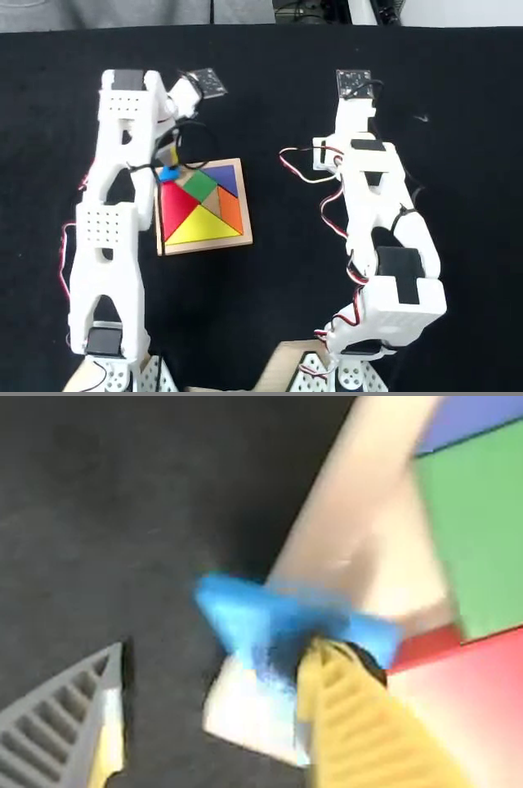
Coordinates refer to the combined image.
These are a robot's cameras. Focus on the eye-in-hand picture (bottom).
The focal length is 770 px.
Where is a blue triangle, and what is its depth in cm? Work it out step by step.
Pixel: (277, 619)
Edges: (282, 690), (304, 587)
Apparent span = sqrt((304 - 282)^2 + (690 - 587)^2) = 105 px
Actual span: about 1.8 cm
Distance from the camera = focal length * actual span / apparent span = 770 * 1.8 / 105 = 13.2 cm
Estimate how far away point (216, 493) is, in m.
0.129
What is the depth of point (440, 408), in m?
0.119
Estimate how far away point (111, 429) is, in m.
0.126
